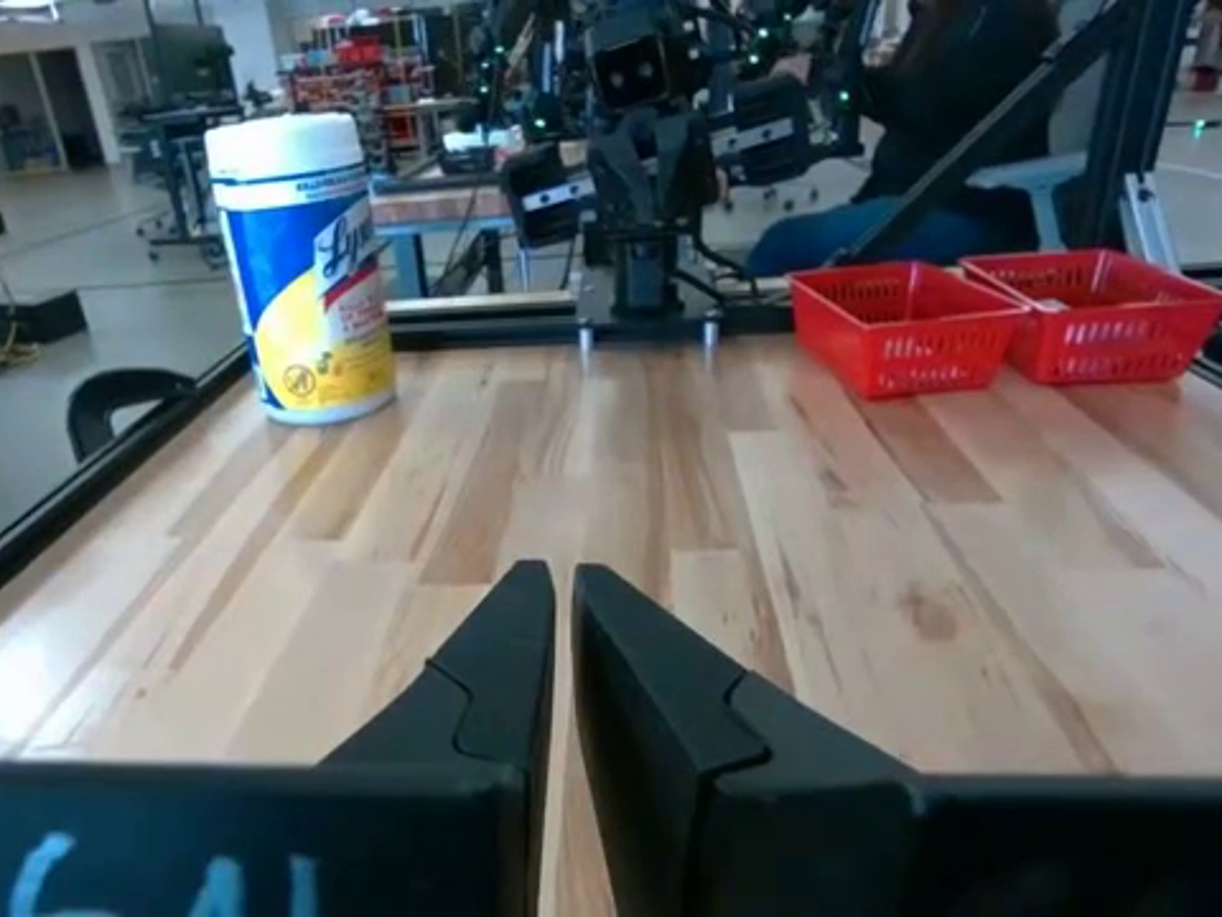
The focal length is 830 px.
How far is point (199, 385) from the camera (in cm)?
66.9
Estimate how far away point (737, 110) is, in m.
0.503
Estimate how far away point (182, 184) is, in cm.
478.9
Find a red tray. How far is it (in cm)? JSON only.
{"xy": [907, 329], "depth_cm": 53.5}
